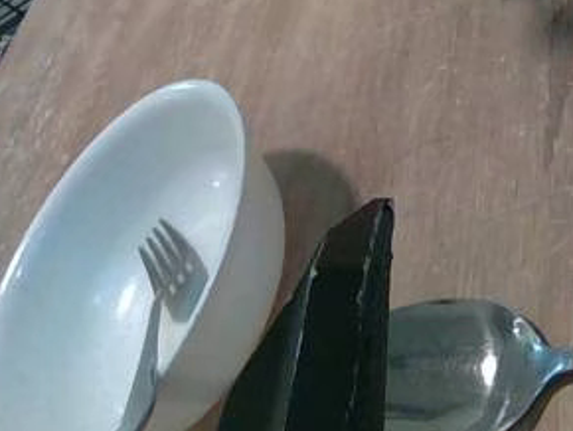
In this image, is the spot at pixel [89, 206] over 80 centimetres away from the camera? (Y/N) N
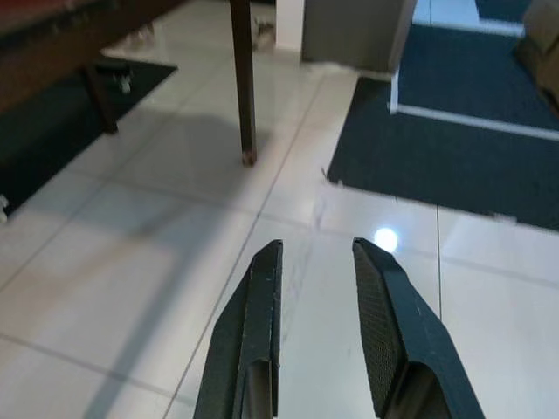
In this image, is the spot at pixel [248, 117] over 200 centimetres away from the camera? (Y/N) N
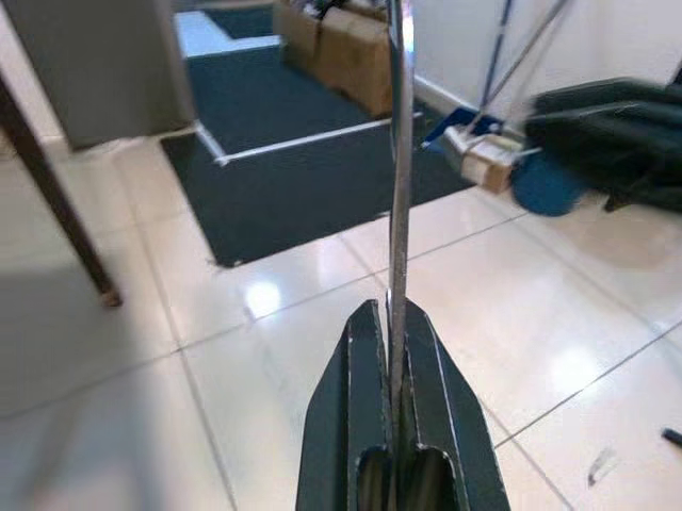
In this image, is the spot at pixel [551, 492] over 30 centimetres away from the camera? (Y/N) Y
